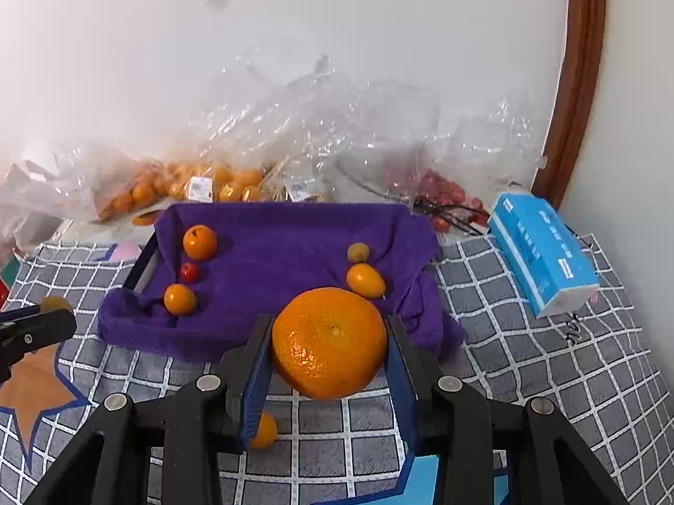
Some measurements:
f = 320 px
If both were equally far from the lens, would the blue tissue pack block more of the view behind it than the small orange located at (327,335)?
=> yes
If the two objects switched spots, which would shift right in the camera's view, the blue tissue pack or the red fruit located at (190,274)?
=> the red fruit
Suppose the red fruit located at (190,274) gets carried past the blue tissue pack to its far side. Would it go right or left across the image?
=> right
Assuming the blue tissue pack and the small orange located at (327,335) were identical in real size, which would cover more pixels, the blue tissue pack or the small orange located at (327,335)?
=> the small orange
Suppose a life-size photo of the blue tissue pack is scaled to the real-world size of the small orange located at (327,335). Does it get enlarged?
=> no
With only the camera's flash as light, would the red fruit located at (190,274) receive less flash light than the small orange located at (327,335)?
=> yes
